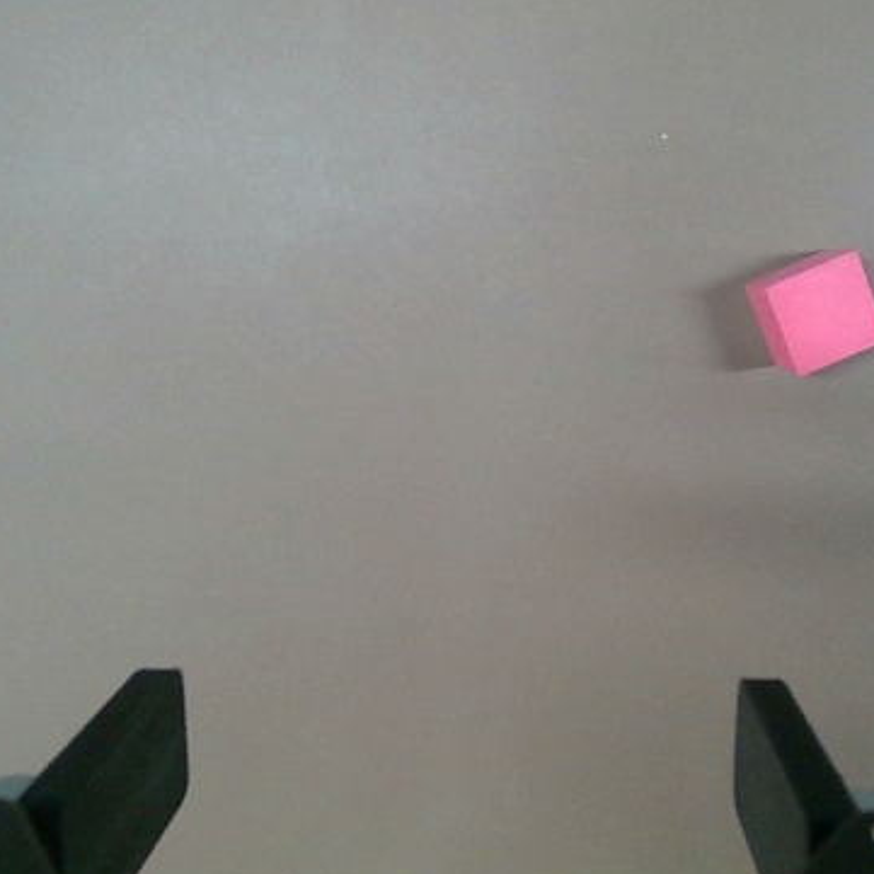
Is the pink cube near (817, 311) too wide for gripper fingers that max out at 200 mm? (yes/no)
no
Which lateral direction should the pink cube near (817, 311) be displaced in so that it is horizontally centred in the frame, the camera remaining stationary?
left
